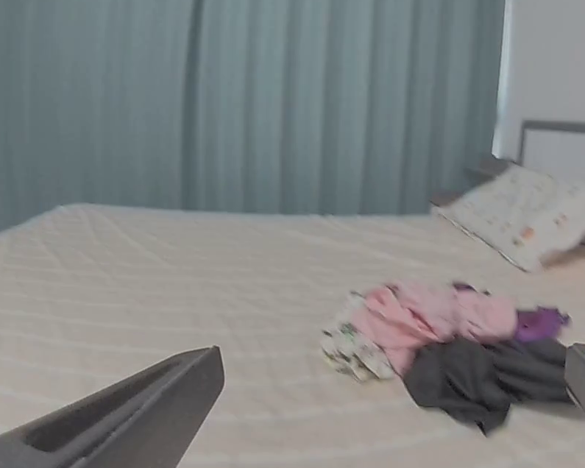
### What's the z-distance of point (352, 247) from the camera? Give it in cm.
123.1 cm

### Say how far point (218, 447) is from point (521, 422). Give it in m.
0.419 m

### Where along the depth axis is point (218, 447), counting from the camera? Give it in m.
0.492 m

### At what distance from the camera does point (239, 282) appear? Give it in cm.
98.0 cm

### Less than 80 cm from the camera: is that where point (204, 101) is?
No

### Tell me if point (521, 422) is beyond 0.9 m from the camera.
No

